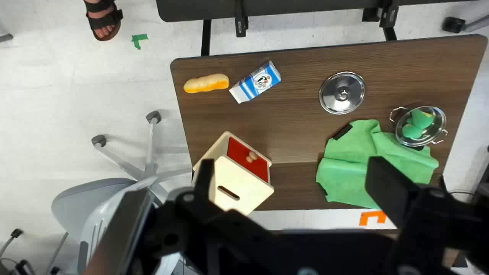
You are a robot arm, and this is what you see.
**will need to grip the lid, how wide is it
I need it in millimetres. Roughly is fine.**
97

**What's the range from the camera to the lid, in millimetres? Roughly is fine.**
610

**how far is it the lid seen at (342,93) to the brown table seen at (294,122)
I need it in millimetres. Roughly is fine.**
123

